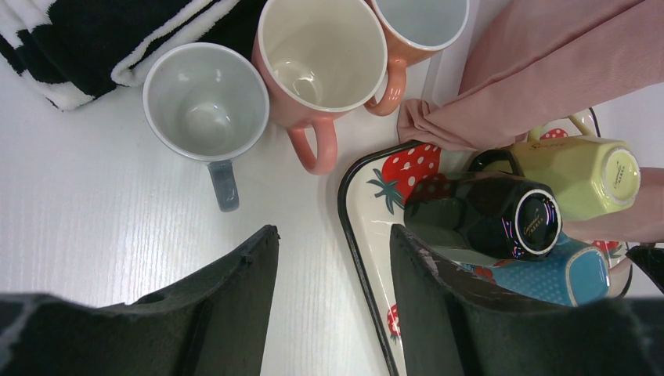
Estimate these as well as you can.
In the image, which direction should the black mug at (482, 215) be nudged to increase its distance from the salmon-pink ceramic mug at (319, 59), right or left? right
If someone blew on the blue mug at (563, 280) from the side facing away from the middle of the photo, which way would it drift in the image, right or left? left
Is the yellow mug at (586, 164) closer to the image's left edge than to its right edge? no
If you rotated this photo by 180 degrees, would the black mug at (482, 215) be the higher of the two, compared with the salmon-pink ceramic mug at (319, 59)? yes
If the salmon-pink ceramic mug at (319, 59) and the black mug at (482, 215) traded places, would the black mug at (482, 215) end up to the right or left of the salmon-pink ceramic mug at (319, 59)? left
Which of the salmon-pink ceramic mug at (319, 59) or the yellow mug at (586, 164) leaves more empty space between itself and the bottom of the image? the salmon-pink ceramic mug
